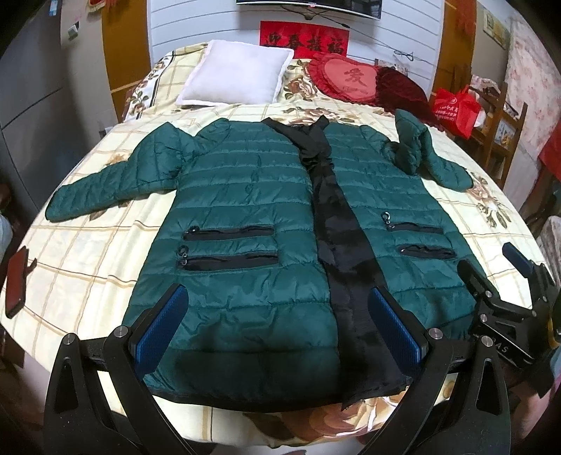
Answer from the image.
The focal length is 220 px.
Of the jacket at (245, 196) and the heart cushion at (345, 79), the one farther from the camera is the heart cushion.
The depth of the pillow at (233, 75) is 667 mm.
In this image, the depth of the spot at pixel (174, 80) is roughly 713 mm.
The camera sees the spot at pixel (229, 292) at a depth of 190 mm.
The distance between the lens and the spot at pixel (386, 177) is 355 mm.
Of the spot at pixel (216, 306) and the spot at pixel (197, 85), the camera is closer to the spot at pixel (216, 306).
Relative to the camera, the spot at pixel (421, 156) sits at a depth of 351 mm.
Relative to the camera, the spot at pixel (439, 269) sits at a depth of 209 mm.
